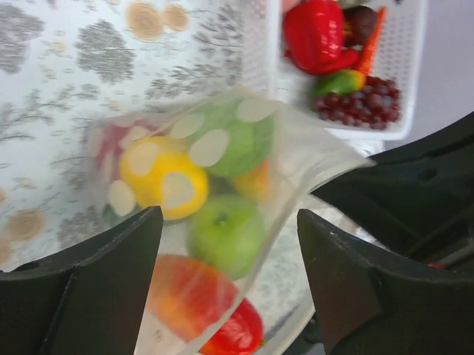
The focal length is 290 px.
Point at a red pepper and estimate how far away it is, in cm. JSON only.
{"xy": [313, 25], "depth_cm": 38.7}
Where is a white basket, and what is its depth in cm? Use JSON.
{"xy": [398, 52], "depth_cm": 50.9}
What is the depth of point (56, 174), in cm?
29.6
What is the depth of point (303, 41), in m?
0.405
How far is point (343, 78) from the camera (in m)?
0.454
